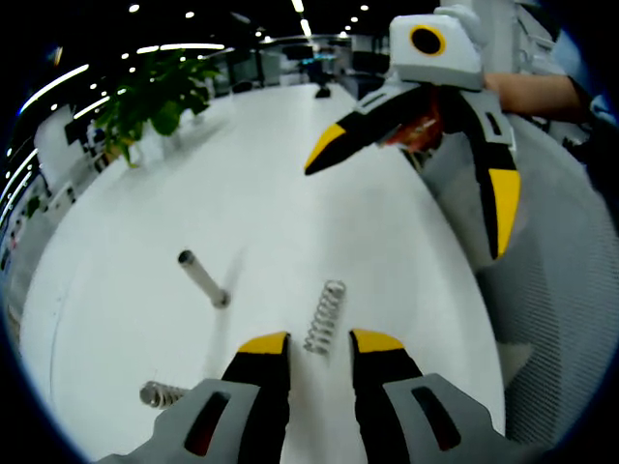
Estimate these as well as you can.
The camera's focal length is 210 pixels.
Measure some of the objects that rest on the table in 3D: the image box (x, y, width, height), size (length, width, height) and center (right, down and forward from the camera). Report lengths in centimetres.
- metal pin: [178, 249, 52, 59]; [1.2, 1.1, 5.7]; [-7.2, 3.6, 12.7] cm

